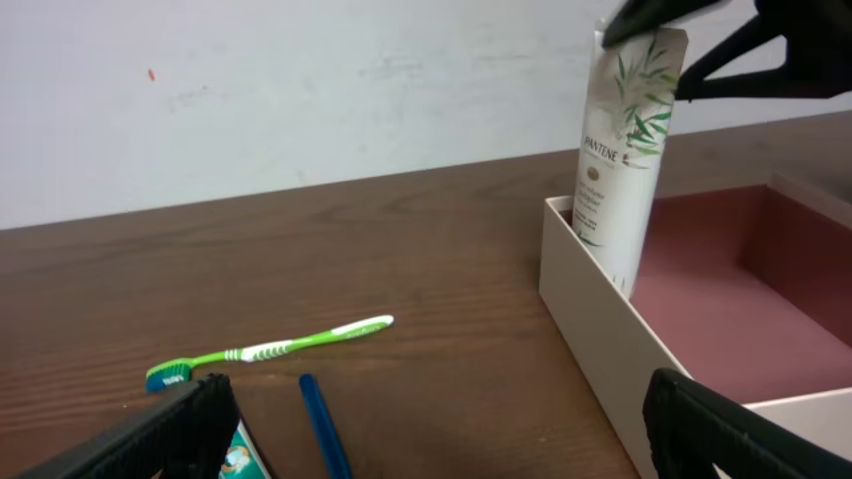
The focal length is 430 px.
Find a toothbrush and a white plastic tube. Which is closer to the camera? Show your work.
Toothbrush: at (169, 373), depth ≈ 31.4 cm
White plastic tube: at (634, 73), depth ≈ 23.2 cm
Compare the depths: 23.2 < 31.4
Answer: white plastic tube
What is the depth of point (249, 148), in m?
0.56
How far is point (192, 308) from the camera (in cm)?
39.4
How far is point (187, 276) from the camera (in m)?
0.44
